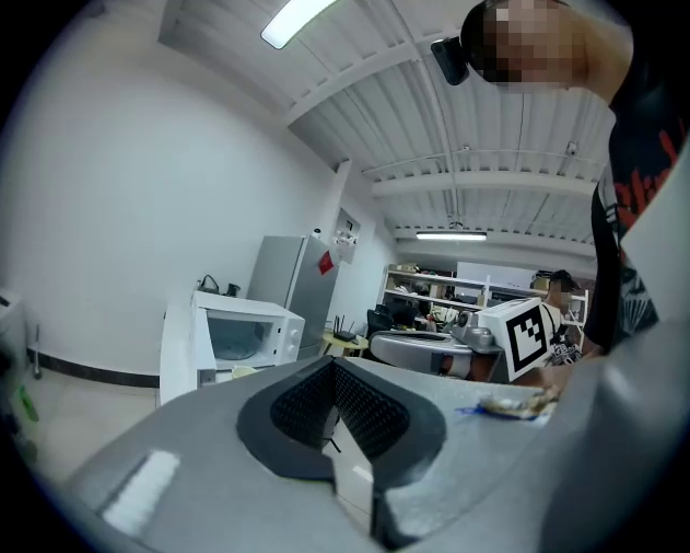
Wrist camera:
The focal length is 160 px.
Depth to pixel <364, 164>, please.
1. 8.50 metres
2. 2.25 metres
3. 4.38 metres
2.
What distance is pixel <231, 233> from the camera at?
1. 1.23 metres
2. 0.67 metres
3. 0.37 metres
1.
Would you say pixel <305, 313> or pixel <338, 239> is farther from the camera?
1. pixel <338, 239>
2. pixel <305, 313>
1.
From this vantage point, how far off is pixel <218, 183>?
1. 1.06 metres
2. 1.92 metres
1.
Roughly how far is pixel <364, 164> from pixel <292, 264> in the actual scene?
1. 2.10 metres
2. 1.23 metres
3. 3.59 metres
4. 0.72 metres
1.
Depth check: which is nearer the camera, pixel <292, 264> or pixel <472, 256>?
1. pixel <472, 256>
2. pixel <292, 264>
2.
